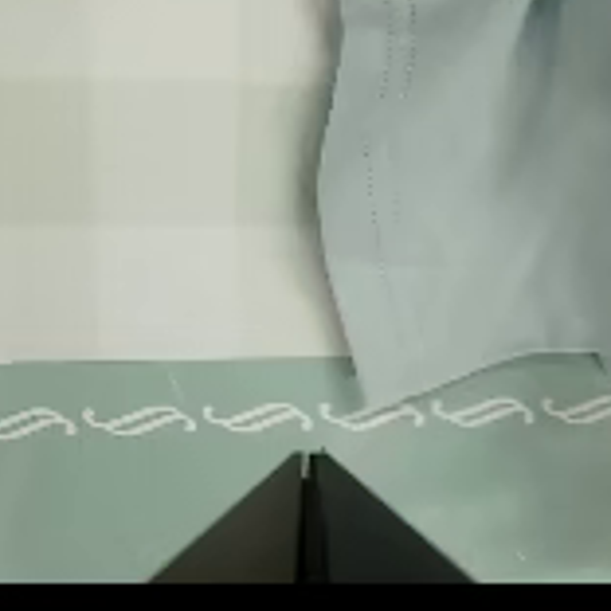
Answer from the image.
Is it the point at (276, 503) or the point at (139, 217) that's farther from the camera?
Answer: point at (139, 217)
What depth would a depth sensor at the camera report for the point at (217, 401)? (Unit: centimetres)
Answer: 28.2
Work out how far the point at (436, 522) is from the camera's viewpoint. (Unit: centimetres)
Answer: 30.4
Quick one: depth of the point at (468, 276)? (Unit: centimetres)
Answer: 28.3
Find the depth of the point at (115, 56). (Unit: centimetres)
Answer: 25.1
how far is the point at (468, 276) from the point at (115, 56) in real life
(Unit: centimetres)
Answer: 12.5
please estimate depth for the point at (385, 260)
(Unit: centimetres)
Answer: 27.7
